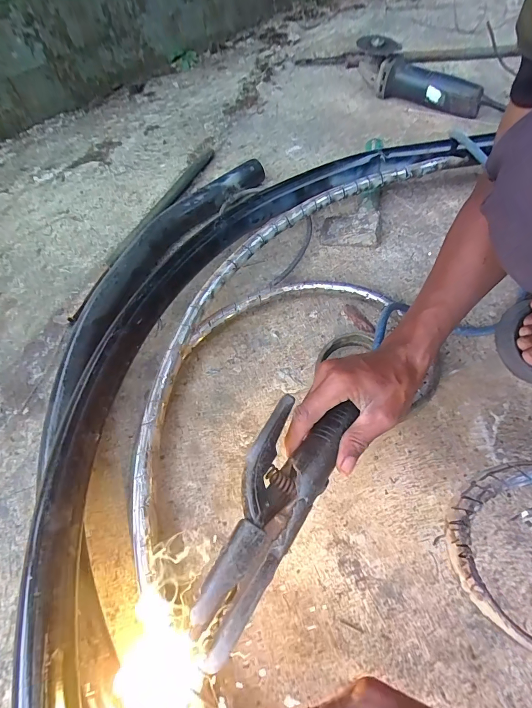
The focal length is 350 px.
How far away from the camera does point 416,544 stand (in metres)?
0.370

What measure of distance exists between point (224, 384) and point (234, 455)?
9.6 cm

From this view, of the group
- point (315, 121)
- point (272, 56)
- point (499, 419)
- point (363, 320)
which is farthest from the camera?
point (272, 56)

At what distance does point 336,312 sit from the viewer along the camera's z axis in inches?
20.51

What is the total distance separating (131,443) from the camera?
44.2 centimetres

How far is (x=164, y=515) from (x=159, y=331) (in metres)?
0.254

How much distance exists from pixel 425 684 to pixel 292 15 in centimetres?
159.6

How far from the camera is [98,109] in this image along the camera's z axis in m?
0.843

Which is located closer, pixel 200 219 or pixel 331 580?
pixel 331 580

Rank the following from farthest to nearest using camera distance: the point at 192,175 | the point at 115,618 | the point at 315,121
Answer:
the point at 315,121 > the point at 192,175 > the point at 115,618

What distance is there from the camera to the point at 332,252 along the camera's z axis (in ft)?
1.928

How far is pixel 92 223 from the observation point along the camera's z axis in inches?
25.72

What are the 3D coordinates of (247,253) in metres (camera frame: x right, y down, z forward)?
(-0.026, -0.137, 0.485)

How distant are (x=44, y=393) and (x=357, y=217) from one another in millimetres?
541

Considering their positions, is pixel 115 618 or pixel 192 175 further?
pixel 192 175

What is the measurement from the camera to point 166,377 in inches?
15.10

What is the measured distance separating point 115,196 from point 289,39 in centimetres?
79.8

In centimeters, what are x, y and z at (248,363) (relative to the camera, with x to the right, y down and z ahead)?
(-2.4, 1.3, 48.8)

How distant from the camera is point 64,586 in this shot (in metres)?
0.295

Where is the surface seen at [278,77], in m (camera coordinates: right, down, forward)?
(0.032, -0.710, 0.906)

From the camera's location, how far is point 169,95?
2.826 feet

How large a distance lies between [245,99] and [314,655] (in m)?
1.046

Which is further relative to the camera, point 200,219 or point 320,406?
point 200,219
